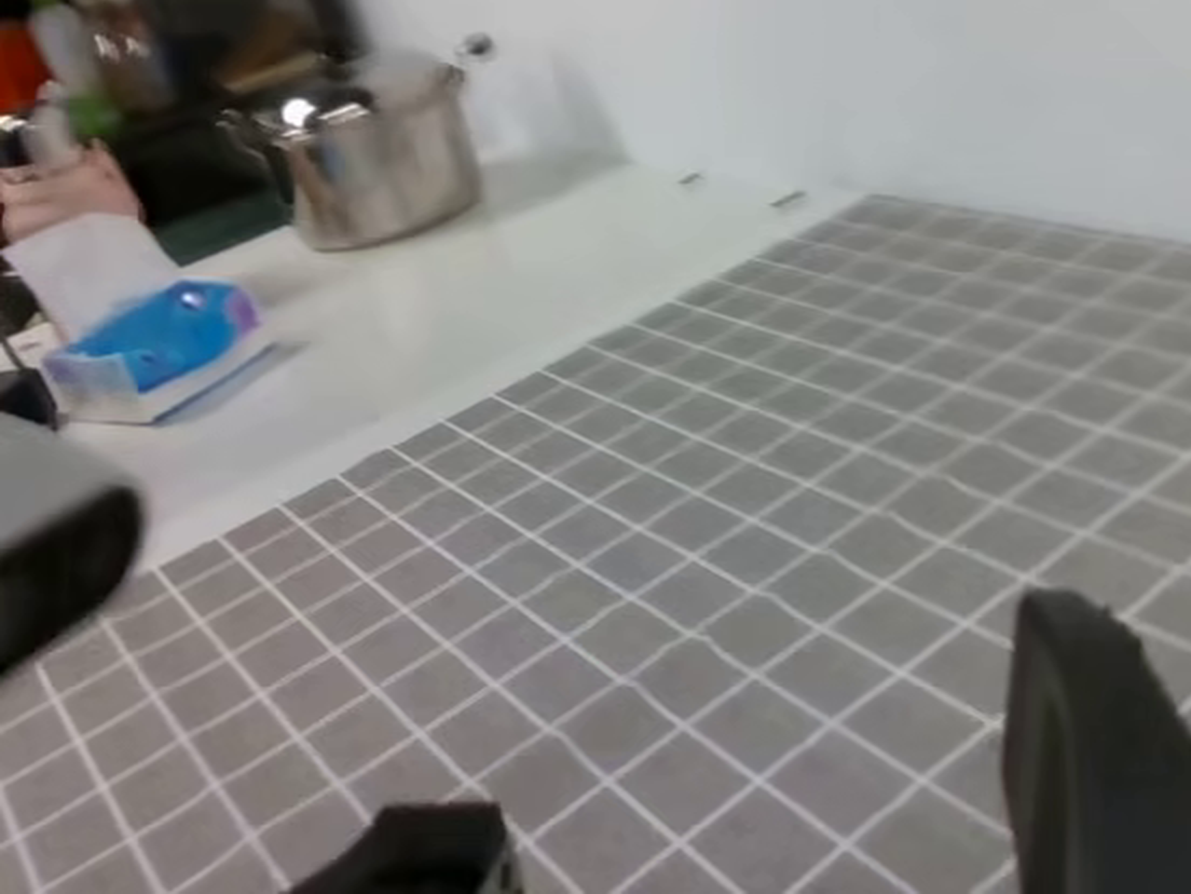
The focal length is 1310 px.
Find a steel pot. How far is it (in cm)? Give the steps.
Position in the image: (367, 147)
Endpoints: (276, 178), (465, 123)
Apparent size = sqrt((465 - 276)^2 + (178 - 123)^2) = 197 px
Physical size: about 18.8 cm
Depth = focal length * physical size / apparent size = 1310 * 18.8 / 197 = 125.0 cm
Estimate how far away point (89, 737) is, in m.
0.610
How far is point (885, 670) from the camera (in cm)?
52.6
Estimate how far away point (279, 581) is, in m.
0.701
